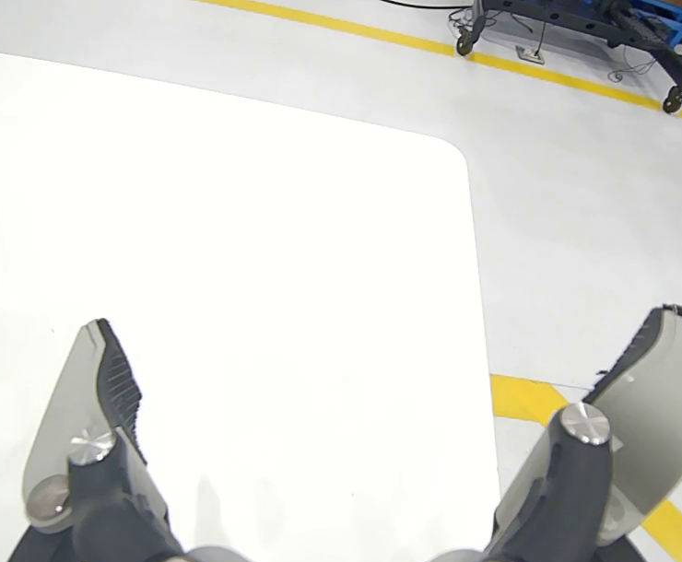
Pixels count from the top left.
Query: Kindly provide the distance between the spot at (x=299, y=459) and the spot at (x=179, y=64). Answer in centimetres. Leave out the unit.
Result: 153.8
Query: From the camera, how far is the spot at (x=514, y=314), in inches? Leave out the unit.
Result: 43.3
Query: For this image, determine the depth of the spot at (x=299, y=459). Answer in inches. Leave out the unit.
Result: 9.9
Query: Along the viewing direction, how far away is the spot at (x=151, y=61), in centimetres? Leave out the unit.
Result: 143.8
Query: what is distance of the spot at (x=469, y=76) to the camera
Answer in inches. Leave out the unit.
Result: 67.9
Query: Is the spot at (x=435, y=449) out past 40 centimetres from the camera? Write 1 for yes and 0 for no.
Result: 0
